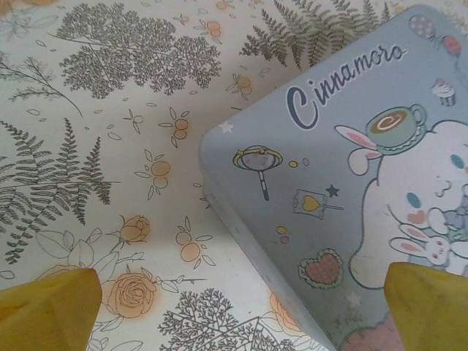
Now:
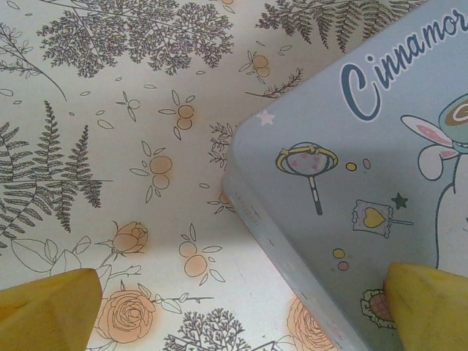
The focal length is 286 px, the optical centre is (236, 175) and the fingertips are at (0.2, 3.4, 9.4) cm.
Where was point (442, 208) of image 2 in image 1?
[367, 197]
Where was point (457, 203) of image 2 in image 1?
[380, 193]
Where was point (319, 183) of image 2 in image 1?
[267, 177]
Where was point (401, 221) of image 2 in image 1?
[334, 207]
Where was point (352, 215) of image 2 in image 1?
[293, 201]
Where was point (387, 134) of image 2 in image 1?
[323, 140]
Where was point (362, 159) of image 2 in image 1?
[302, 158]
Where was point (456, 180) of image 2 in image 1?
[379, 175]
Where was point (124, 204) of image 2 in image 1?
[130, 201]
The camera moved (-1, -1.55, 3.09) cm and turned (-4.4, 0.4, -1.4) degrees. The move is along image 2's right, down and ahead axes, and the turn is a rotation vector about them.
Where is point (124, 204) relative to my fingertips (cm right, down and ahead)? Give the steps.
Match in image 1: (130, 201)
Lens distortion: small
With the camera's turn undone = (130, 201) rotated by (4.4, -0.4, 1.4) degrees = (128, 176)
Disparity in y = 176 - 204 = -28 px
Pixels from centre = 176 - 175 = 1 px
Depth = (focal length · move down - pixels from centre · move ahead) / disparity = (286 · (-1.55) - 1 · 3.09) / (-28) = (-443.3 - 3.09) / (-28) = -446.39 / (-28) = 15.9 cm
Right of the camera = (x - centre x) · depth / focal length = (124 - 236) · 15.9 / 286 = -6.2 cm
Down from the camera = (y - centre y) · depth / focal length = (204 - 175) · 15.9 / 286 = 1.6 cm
Offset = (right, down, depth) - fingertips = (-6.2, 1.6, 15.9) - (0.2, 3.4, 9.4) = (-6.4, -1.8, 6.5) cm
Would closing now pinch that exact spot? no
